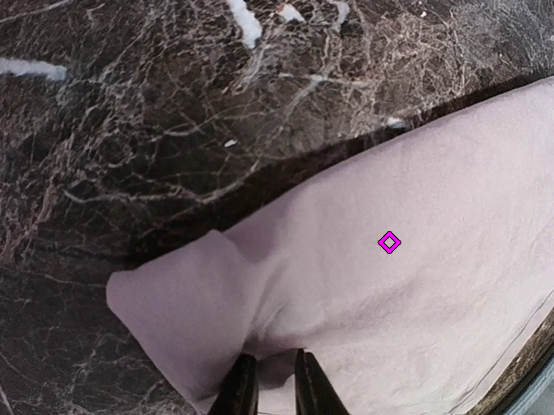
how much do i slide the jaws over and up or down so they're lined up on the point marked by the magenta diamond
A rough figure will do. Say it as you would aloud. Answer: right four centimetres, up four centimetres
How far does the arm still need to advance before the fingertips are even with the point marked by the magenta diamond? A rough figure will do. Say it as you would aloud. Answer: two centimetres
